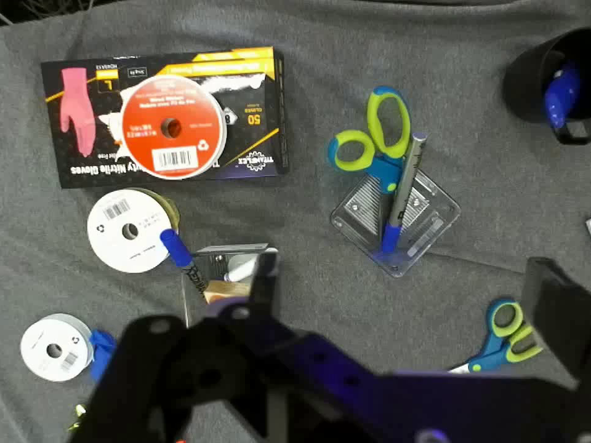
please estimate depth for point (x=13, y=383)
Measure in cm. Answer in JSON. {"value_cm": 62.4}
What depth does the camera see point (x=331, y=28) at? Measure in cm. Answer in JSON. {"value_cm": 51.3}
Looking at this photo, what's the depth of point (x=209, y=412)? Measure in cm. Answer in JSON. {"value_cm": 61.3}
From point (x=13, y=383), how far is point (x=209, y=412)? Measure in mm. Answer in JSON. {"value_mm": 262}
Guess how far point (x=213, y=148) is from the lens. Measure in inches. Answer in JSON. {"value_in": 19.0}
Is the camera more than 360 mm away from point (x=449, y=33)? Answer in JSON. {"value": true}
